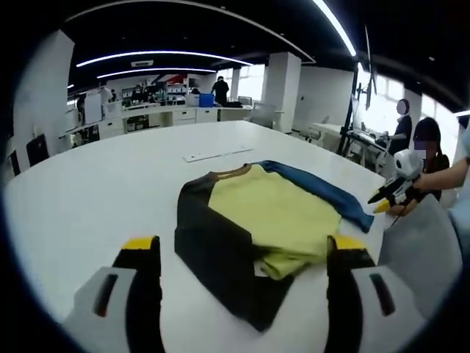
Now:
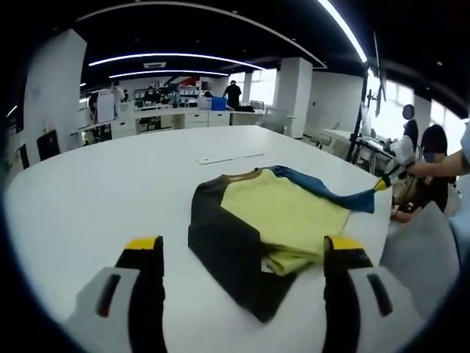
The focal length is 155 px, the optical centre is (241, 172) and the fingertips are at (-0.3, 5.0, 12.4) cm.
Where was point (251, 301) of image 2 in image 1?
[246, 309]
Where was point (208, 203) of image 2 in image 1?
[194, 203]
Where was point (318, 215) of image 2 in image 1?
[311, 212]
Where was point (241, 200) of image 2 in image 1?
[230, 199]
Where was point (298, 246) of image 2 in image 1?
[293, 247]
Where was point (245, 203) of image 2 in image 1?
[234, 202]
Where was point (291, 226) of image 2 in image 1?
[285, 225]
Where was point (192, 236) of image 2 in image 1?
[178, 240]
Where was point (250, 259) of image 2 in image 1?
[242, 263]
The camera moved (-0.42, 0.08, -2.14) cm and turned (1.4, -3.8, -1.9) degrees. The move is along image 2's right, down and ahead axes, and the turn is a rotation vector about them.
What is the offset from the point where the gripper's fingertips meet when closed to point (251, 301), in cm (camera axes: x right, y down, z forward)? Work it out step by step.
In image 1: (246, 309)
Lens distortion: too large to triangulate
Depth ≈ 15.4 cm
Right of the camera ≈ 1.3 cm
Down from the camera ≈ 17.1 cm
From the fingertips = (right, down, depth) − fingertips = (1.3, 17.1, 15.4) − (-0.3, 5.0, 12.4) = (1.6, 12.1, 3.0) cm
Between the fingers? no
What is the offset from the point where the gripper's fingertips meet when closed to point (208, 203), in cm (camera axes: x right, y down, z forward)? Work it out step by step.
In image 1: (194, 203)
Lens distortion: small
Without the rotation = (194, 203) rotated by (-1.4, 3.8, 1.9) degrees = (204, 205)
Parallax in x = 204 − 208 = -4 px, too small to triangulate
Depth ≈ 32.7 cm
Right of the camera ≈ -7.3 cm
Down from the camera ≈ 6.6 cm
From the fingertips = (right, down, depth) − fingertips = (-7.3, 6.6, 32.7) − (-0.3, 5.0, 12.4) = (-7.0, 1.6, 20.3) cm
Between the fingers? no
